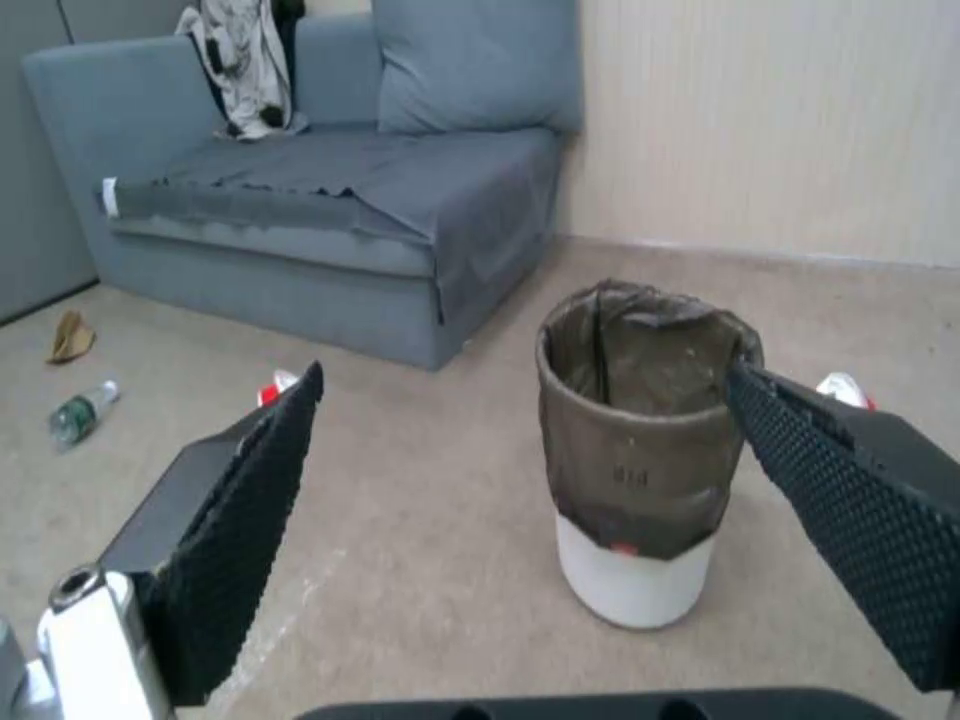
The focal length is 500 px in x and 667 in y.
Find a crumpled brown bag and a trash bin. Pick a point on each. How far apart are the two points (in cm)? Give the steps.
Crumpled brown bag: at (71, 339), depth: about 130.1 cm
Trash bin: at (637, 461), depth: about 51.8 cm
Gap in the image plane: about 125.8 cm
Depth gap = 130.1 - 51.8 = 78.3 cm
Total distance = sqrt(gap in the image plane^2 + depth gap^2) = sqrt(125.8^2 + 78.3^2) = 148.2 cm
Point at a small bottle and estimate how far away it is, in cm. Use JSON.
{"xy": [80, 413], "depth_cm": 98.4}
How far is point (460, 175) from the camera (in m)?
1.125
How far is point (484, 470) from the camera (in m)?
0.875
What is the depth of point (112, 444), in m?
0.966
